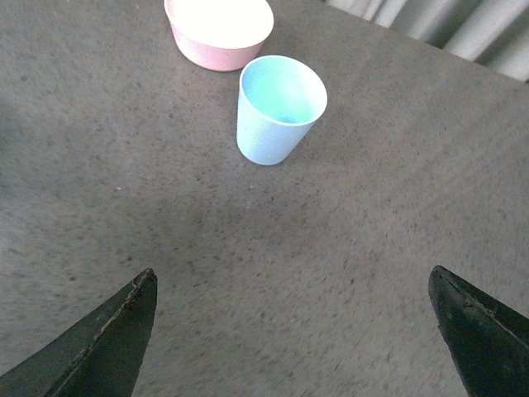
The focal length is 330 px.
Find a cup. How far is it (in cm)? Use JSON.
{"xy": [282, 93], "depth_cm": 32.0}
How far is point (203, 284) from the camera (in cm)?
27.3
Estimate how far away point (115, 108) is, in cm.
32.8
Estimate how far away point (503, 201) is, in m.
0.400
